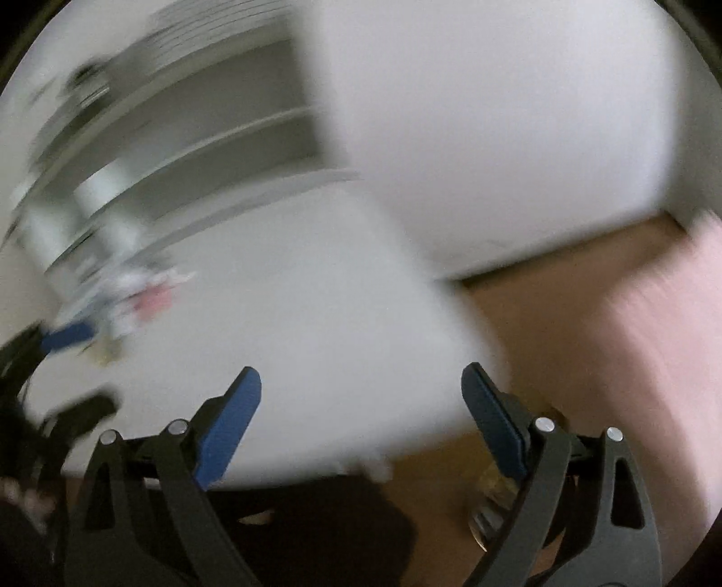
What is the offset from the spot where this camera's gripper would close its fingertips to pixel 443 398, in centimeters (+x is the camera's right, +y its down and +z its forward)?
(4.8, 2.5, 2.6)

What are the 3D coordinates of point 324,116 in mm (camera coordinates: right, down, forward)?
(-64, -300, 385)

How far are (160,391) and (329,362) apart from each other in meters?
0.16

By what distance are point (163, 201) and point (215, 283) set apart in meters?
0.43

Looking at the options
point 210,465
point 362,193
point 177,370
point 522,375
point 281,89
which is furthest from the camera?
point 522,375

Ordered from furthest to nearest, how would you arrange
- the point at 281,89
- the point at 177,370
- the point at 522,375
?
the point at 522,375 > the point at 281,89 > the point at 177,370

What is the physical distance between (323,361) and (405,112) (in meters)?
0.65

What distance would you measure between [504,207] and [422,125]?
434 mm

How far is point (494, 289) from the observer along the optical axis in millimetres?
1051

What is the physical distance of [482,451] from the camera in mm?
640

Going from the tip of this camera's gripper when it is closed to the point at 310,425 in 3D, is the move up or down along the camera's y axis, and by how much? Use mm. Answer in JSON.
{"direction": "down", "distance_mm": 43}

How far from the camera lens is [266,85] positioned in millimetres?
413

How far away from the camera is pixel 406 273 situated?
23.3 cm

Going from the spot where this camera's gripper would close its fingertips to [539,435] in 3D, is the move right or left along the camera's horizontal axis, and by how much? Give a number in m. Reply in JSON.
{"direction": "right", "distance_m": 0.050}

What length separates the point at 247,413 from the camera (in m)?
0.09

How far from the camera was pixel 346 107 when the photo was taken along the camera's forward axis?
1.743ft

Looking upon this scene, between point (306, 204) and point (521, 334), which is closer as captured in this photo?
point (306, 204)

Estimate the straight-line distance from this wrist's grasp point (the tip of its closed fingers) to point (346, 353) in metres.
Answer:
0.06

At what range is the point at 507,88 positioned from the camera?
54.9 cm

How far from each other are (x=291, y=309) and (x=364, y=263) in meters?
0.08

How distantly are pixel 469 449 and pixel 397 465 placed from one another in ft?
0.69

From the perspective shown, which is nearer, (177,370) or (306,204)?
(177,370)

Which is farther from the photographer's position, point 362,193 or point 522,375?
point 522,375

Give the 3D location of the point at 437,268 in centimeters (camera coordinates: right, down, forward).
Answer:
(26.3, -10.1, 94.7)

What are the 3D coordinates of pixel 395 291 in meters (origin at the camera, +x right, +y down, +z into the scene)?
(0.026, -0.004, 0.221)

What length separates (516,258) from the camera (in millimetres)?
1030

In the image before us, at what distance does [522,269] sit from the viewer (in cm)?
107.7
